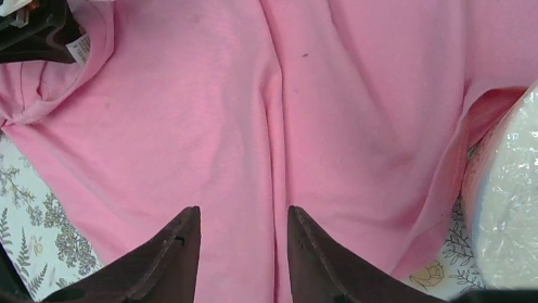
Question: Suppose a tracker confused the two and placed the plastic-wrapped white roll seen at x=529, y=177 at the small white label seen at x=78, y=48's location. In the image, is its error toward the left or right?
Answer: Left

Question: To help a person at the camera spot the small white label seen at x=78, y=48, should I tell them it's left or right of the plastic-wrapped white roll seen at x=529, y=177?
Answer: Left

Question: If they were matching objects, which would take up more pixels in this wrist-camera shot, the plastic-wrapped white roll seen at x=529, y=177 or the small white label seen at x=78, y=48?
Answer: The plastic-wrapped white roll

